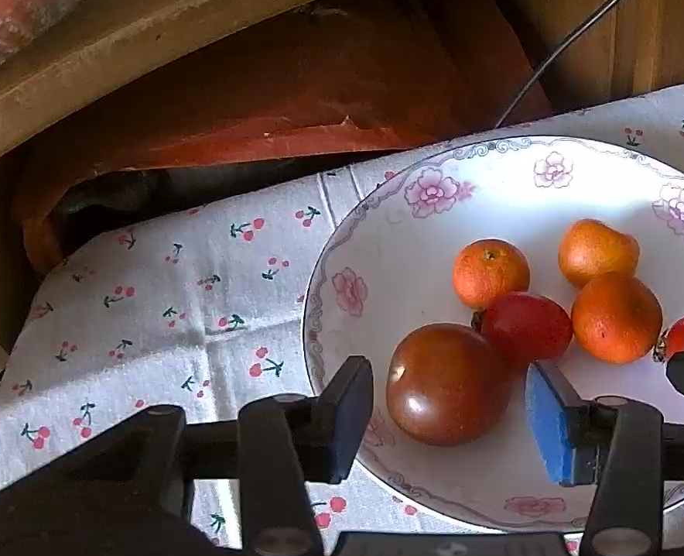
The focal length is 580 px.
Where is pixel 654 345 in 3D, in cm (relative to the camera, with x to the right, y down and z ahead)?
(11.4, 2.7, 18.9)

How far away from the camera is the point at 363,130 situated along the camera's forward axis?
11.53 inches

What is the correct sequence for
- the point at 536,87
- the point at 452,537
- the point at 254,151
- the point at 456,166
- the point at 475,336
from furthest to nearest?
1. the point at 536,87
2. the point at 254,151
3. the point at 456,166
4. the point at 475,336
5. the point at 452,537

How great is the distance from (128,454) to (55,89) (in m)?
0.150

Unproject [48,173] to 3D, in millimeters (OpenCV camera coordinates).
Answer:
(-174, -56, 301)

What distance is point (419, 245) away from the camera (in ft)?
0.837

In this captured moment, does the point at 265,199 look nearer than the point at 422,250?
No

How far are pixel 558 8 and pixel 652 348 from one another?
283mm

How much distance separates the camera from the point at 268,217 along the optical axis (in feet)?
0.983

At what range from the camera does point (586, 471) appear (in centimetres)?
10.1

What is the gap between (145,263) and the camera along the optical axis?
0.305 meters

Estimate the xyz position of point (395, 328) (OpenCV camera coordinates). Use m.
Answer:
(0.022, 0.021, 0.235)

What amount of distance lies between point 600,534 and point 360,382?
0.079 meters

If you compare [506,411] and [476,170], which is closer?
[506,411]

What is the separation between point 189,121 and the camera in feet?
0.990

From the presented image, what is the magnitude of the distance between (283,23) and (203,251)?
0.484ft

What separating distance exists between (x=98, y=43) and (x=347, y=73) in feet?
0.516

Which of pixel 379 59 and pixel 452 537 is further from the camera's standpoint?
pixel 379 59

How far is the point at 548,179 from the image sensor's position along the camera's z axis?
0.254 m

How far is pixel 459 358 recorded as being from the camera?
182mm

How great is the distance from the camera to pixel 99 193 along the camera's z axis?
0.973ft

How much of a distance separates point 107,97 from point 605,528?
343mm

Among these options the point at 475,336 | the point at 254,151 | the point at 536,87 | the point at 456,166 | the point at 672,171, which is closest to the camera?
the point at 475,336
